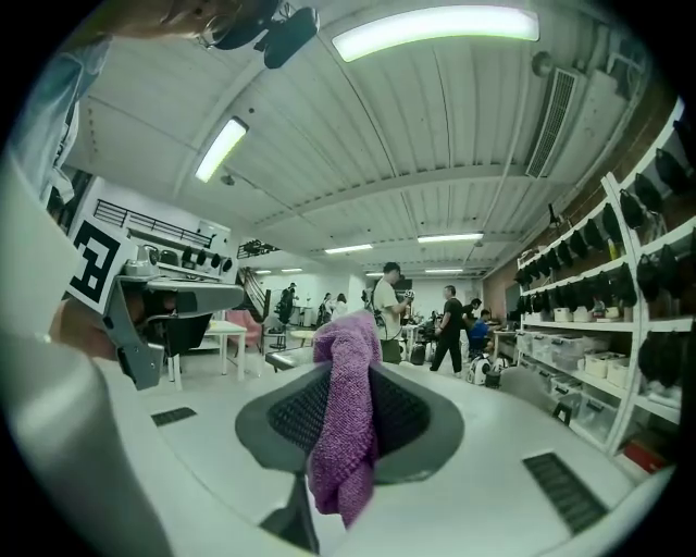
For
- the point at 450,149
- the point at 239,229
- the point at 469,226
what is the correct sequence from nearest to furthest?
the point at 450,149 → the point at 469,226 → the point at 239,229

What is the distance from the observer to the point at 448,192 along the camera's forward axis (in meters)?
2.167

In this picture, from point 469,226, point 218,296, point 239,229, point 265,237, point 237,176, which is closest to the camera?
point 218,296

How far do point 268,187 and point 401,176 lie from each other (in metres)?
2.170

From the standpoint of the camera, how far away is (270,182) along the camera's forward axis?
228.3 centimetres

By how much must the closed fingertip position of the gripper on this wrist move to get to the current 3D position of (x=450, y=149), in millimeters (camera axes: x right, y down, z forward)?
(1165, -1591, 1347)

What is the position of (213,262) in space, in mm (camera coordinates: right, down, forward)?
(-2525, -321, 2467)

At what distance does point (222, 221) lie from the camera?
3.312 metres

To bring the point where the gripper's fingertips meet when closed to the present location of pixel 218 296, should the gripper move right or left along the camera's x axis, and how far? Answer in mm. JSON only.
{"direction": "left", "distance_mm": 133}

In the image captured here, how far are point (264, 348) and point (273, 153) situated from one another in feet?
12.583

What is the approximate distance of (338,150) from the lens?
1.716m

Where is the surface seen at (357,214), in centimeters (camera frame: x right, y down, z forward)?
(10.2, -132.1, 317.7)

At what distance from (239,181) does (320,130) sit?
1706 mm

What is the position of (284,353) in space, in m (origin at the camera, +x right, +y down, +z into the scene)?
(-0.630, 0.677, 1.391)

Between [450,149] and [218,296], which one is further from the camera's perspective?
[450,149]

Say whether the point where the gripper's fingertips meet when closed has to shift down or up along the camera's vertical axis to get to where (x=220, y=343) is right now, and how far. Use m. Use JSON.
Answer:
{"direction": "down", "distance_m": 1.143}

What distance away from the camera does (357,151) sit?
1719 mm

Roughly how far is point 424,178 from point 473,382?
314.3 centimetres

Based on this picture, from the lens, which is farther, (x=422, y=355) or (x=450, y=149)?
(x=422, y=355)

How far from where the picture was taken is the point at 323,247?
200.38 inches

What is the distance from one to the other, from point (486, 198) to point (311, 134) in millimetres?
2743

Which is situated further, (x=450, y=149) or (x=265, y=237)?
(x=265, y=237)

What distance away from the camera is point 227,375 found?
1802mm

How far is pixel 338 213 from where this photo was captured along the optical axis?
317.6cm

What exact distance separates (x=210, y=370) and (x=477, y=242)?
5247 millimetres

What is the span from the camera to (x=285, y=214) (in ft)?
10.229

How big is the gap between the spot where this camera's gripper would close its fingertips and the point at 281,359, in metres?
1.375
